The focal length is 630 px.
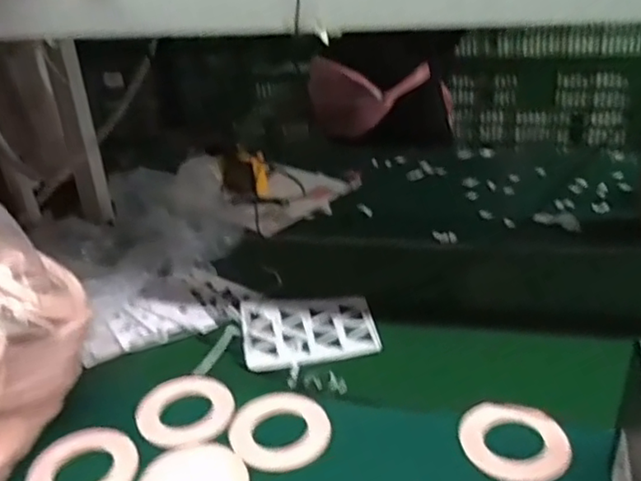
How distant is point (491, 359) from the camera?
31.61 inches

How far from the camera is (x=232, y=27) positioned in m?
0.538

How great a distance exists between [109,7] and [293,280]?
106.9 cm

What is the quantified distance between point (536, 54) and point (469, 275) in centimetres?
100.4

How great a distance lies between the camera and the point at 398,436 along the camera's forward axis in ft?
2.098

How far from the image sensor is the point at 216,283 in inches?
37.58

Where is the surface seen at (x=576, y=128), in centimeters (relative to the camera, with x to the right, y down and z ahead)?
(78.7, -34.4, 194.3)

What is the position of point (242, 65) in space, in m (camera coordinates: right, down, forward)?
(-0.258, -0.581, 2.096)

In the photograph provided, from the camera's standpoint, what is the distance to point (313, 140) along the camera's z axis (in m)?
1.559

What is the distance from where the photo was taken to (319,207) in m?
1.150

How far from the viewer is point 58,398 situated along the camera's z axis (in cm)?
66.8

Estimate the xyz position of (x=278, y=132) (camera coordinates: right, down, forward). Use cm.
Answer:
(-14.0, -35.8, 208.6)

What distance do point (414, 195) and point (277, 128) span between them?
37.65 inches

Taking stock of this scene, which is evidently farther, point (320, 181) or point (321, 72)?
point (321, 72)

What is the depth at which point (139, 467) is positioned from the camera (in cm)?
63.4

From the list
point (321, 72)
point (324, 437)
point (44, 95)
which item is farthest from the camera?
point (321, 72)

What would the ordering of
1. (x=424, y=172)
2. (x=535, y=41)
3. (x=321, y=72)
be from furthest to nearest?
(x=535, y=41)
(x=321, y=72)
(x=424, y=172)

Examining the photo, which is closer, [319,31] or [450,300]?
[319,31]

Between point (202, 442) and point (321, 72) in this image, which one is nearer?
point (202, 442)

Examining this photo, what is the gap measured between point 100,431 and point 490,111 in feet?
5.520

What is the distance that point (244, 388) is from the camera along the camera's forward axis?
0.742 meters

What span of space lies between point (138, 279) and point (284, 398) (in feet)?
1.027

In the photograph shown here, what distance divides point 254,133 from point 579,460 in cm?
171.2
